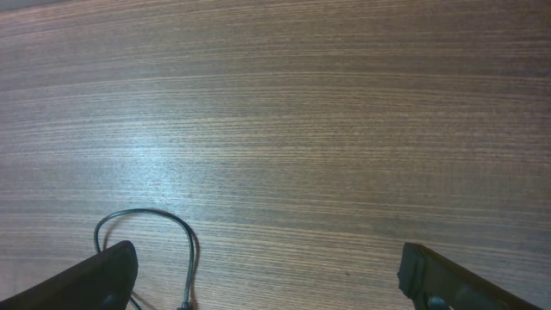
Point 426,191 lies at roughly 8.2 in from the camera.
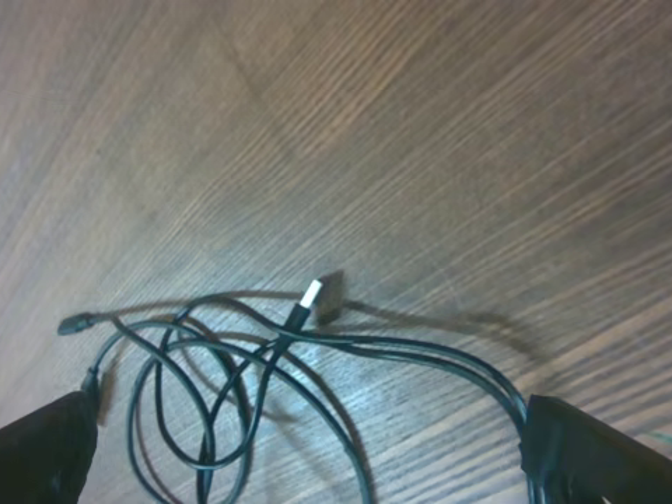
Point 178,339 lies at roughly 10.0 in from the camera.
